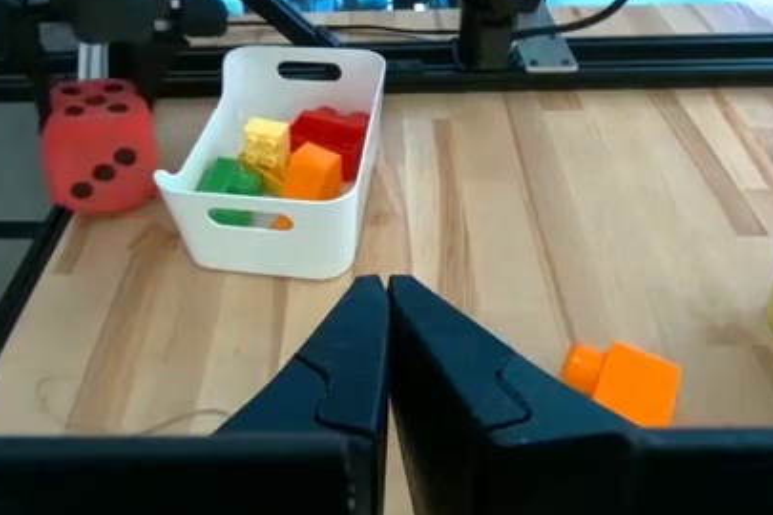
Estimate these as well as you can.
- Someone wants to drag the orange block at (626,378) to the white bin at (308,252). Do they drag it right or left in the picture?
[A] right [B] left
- B
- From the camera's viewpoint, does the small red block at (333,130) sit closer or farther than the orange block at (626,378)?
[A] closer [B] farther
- B
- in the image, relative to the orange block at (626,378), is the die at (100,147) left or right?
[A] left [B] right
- A
